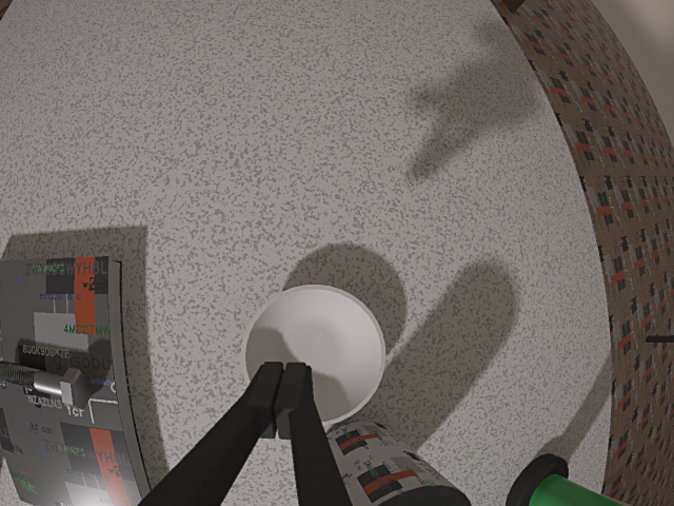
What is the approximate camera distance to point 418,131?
0.886ft

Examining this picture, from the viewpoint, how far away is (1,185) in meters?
0.173

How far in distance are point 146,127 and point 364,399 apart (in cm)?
27.1

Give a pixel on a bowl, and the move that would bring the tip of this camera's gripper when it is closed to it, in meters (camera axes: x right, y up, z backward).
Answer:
[321,343], offset (0.008, -0.019, -0.109)

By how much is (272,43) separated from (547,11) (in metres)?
2.774

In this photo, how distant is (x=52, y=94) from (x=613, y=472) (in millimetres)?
2608

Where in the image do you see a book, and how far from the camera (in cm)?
[57,337], 15.6 cm

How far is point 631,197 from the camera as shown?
1.353m

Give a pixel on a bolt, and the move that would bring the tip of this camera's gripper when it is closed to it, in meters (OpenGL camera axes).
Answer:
(50,383), offset (-0.171, -0.041, -0.025)

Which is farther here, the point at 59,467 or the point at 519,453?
the point at 519,453

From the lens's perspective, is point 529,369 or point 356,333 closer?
point 356,333

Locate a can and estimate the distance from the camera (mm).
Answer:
(388, 469), 137 mm

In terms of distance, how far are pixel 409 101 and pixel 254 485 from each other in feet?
1.183

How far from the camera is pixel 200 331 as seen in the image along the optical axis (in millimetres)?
204

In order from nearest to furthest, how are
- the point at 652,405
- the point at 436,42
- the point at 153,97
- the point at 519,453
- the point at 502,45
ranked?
the point at 153,97 → the point at 519,453 → the point at 436,42 → the point at 502,45 → the point at 652,405

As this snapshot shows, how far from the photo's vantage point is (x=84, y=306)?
0.166 metres

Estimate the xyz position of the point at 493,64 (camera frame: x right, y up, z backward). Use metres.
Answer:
(0.201, 0.242, -0.319)

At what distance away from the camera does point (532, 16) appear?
1.461 metres

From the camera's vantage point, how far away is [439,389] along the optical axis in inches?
9.23

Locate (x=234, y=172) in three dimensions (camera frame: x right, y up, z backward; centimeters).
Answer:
(-7.9, 6.2, -22.7)

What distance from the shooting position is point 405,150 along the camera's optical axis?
26.3 centimetres
